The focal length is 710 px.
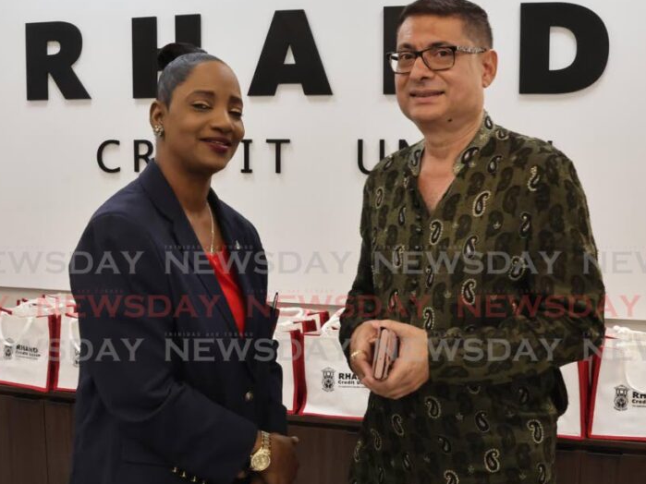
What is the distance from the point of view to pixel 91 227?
4.32 feet

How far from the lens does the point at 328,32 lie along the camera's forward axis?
2.76m

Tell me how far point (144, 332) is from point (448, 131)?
706 millimetres

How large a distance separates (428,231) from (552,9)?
1548 millimetres

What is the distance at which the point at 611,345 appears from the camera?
7.49 ft

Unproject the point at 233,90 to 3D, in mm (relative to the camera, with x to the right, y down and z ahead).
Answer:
(-184, -310, 1435)

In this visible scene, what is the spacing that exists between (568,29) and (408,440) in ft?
5.79

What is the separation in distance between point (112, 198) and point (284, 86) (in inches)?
61.8

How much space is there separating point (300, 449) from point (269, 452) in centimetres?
115

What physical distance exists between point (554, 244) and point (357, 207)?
158 centimetres

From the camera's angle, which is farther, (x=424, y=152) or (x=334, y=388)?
(x=334, y=388)

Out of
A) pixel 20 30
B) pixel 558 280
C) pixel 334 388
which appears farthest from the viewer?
pixel 20 30

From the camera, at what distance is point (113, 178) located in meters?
3.07

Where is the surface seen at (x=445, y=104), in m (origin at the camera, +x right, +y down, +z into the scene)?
(0.23, -0.26, 1.35)

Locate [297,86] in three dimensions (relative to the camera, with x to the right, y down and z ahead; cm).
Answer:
(-10, -63, 283)

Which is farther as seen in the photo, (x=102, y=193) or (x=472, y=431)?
(x=102, y=193)

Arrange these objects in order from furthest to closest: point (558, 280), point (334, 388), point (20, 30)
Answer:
1. point (20, 30)
2. point (334, 388)
3. point (558, 280)

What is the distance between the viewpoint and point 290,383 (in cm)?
256

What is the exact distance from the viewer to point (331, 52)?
109 inches

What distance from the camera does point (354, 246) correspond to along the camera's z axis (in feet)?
9.43

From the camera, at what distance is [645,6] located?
2.49 m

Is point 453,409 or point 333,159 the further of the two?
point 333,159

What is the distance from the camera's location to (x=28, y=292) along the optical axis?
328 cm
